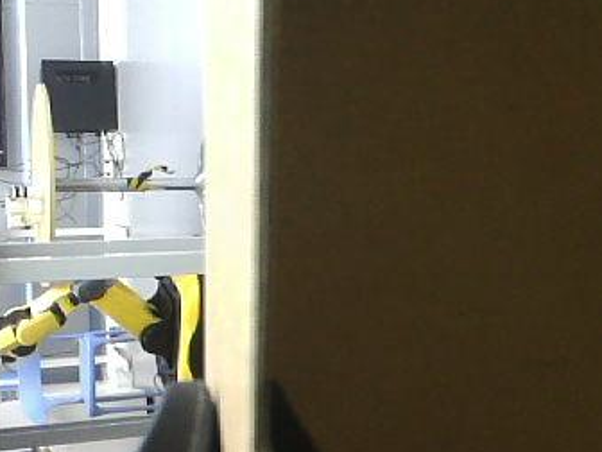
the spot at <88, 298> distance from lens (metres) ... 3.49
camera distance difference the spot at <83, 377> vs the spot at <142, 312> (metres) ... 0.89
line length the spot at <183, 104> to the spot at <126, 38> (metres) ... 0.88
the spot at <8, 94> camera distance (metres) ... 4.50
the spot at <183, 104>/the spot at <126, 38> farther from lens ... spot at <126, 38>
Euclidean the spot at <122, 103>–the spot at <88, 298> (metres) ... 1.47
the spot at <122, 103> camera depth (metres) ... 4.61
